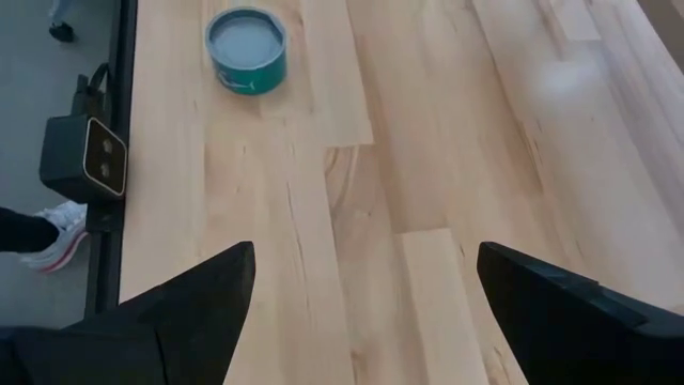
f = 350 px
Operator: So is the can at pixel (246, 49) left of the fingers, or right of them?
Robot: The answer is left.
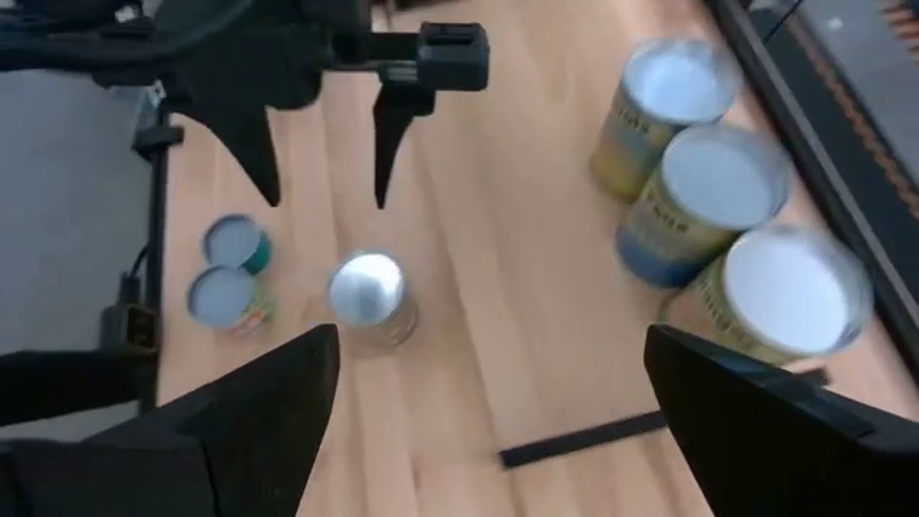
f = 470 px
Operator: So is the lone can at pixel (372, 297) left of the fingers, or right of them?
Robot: The answer is left.
